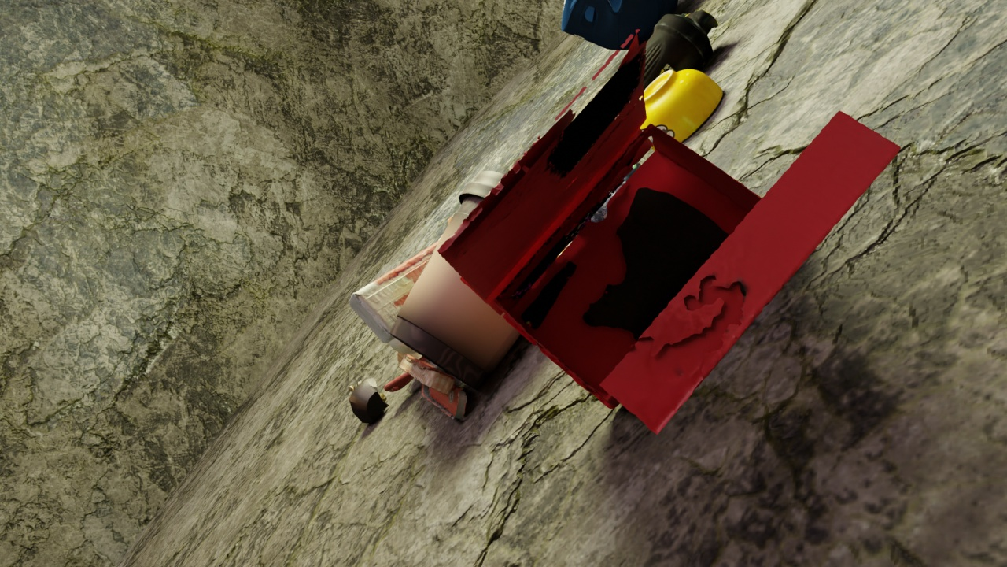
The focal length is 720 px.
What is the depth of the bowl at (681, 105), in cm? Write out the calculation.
Edges: (643, 95), (723, 95)
Physical size ≈ 10.7 cm
Apparent size = 723 - 643 = 80 px
Distance = focal length × physical size / apparent size = 720 × 10.7 / 80 = 96.3 cm
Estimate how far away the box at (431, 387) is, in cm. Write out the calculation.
Edges: (398, 356), (465, 408)
Physical size ≈ 11.0 cm
Apparent size = √((465 - 398)² + (408 - 356)²) = 85 px
Distance = focal length × physical size / apparent size = 720 × 11.0 / 85 = 93.2 cm
